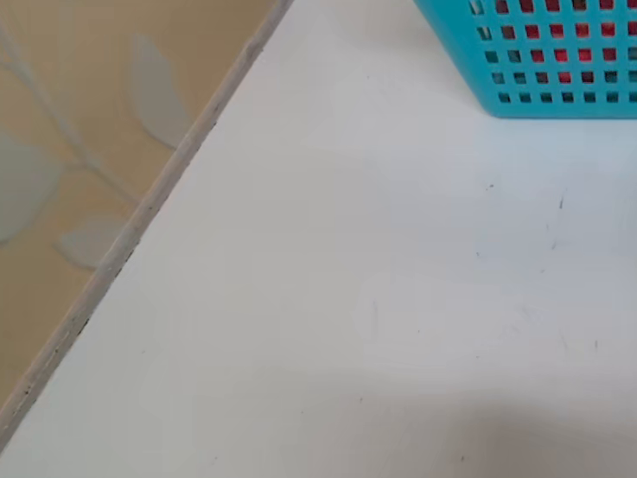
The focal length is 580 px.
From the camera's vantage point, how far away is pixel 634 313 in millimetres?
199

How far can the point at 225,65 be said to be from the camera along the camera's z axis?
19.04 inches

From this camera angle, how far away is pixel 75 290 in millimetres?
398

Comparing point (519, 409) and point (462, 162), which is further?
point (462, 162)

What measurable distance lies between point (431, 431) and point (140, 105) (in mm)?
298

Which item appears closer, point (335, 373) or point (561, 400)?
point (561, 400)

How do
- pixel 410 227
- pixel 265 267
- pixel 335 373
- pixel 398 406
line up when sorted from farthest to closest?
1. pixel 265 267
2. pixel 410 227
3. pixel 335 373
4. pixel 398 406

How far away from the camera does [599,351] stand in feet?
0.647

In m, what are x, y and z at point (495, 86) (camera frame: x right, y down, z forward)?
(0.085, -0.069, 0.269)

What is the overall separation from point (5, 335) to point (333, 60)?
229 mm

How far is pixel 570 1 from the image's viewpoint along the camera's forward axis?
21.1cm

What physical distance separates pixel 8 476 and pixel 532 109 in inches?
10.86

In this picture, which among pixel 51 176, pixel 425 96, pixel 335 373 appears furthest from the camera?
pixel 51 176

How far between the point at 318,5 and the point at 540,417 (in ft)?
1.079

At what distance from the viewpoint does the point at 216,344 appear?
0.931 feet

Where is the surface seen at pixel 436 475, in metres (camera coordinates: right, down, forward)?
(0.042, 0.079, 0.201)

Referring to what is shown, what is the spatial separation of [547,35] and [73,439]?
0.257m

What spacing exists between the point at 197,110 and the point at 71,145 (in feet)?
0.324

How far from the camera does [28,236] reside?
375 millimetres

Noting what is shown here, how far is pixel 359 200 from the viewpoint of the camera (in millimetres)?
300

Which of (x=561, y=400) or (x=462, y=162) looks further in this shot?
(x=462, y=162)

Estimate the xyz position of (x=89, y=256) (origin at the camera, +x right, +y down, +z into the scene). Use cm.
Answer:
(-12.6, 1.1, 40.5)

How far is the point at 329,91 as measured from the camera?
36.7 centimetres
